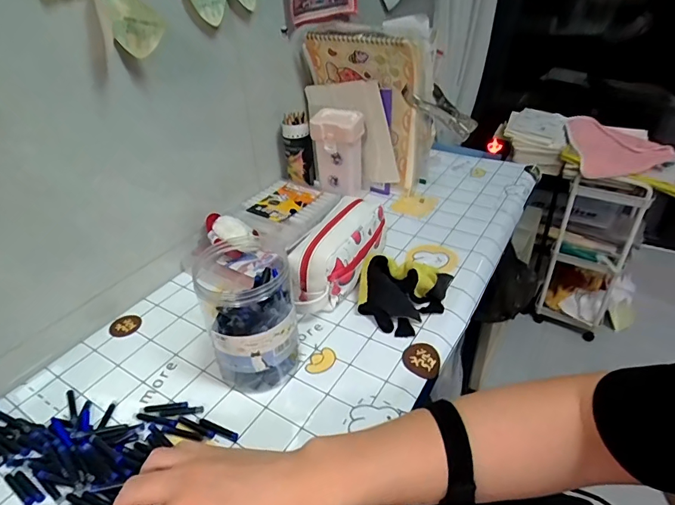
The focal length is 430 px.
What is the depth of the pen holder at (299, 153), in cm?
77.8
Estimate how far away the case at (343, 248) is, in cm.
61.7
